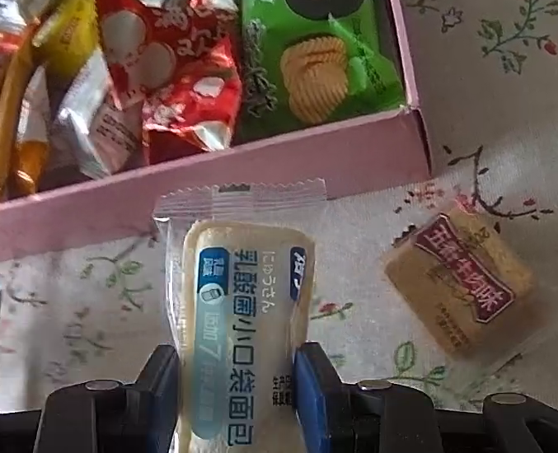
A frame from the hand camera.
brown biscuit square pixel:
(466, 293)
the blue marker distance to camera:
No blue marker visible
